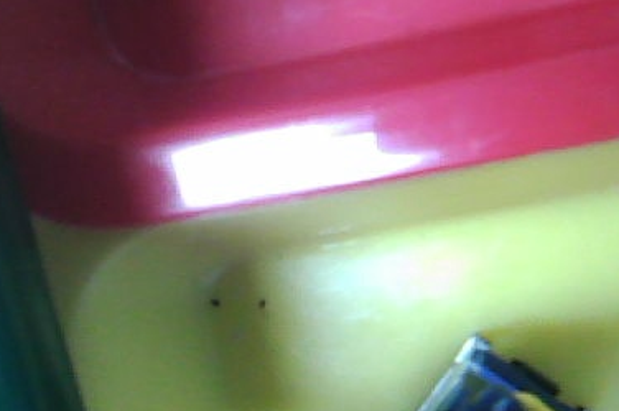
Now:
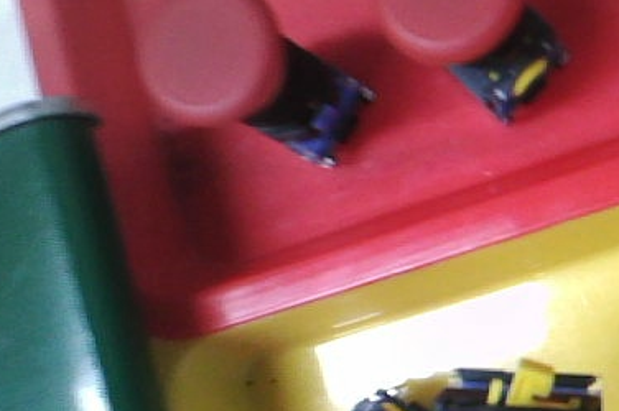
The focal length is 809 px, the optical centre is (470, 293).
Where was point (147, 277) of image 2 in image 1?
[24, 89]
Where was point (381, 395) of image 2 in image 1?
[488, 366]
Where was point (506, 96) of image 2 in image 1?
out of view
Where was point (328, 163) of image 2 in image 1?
out of view
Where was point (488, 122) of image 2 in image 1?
out of view
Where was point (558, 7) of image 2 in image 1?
out of view
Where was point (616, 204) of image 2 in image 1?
out of view
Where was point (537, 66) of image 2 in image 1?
out of view
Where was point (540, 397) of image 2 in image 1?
moved
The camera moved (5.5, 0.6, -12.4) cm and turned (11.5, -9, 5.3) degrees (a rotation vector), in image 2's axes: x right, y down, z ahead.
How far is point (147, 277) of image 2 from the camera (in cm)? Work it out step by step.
In image 1: (24, 89)
Lens distortion: small
Corrected for the turn = (24, 89) rotated by (-11.5, 9, -5.3) degrees = (178, 296)
Parallax in x = 178 - 147 = 31 px
Pixels from centre = 178 - 470 = -292 px
Depth = (focal length * move right - pixels from centre * move ahead) / parallax = (809 * 5.5 - (-292) * (-12.4)) / 31 = (4449.5 - 3620.8) / 31 = 828.7 / 31 = 26.7 cm
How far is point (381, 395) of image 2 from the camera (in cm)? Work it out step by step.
In image 1: (488, 366)
Lens distortion: small
Corrected for the turn = (488, 366) rotated by (-11.5, 9, -5.3) degrees = (635, 530)
Parallax in x = 635 - 381 = 254 px
Pixels from centre = 635 - 470 = 165 px
Depth = (focal length * move right - pixels from centre * move ahead) / parallax = (809 * 5.5 - 165 * (-12.4)) / 254 = (4449.5 - (-2046)) / 254 = 6495.5 / 254 = 25.6 cm
